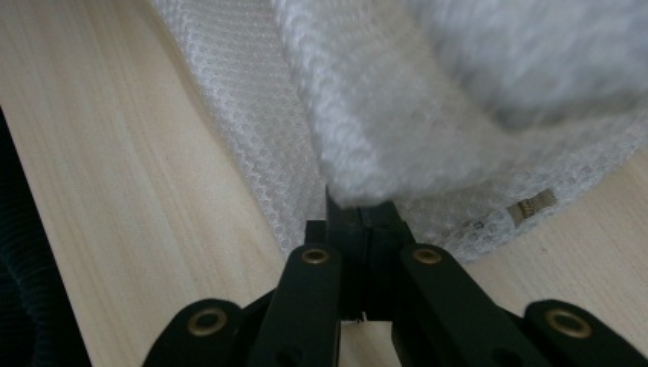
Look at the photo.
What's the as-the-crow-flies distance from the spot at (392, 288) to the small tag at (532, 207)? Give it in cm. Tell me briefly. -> Roughly 5.5 cm in a straight line.
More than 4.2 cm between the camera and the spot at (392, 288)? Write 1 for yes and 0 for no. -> 1
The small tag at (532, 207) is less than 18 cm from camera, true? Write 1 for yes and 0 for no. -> 1
